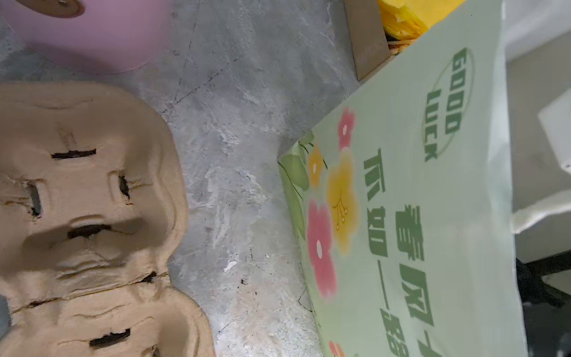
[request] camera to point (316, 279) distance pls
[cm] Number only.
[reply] 29.1
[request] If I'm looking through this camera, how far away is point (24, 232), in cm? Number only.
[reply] 25.3
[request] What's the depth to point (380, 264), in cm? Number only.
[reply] 17.3
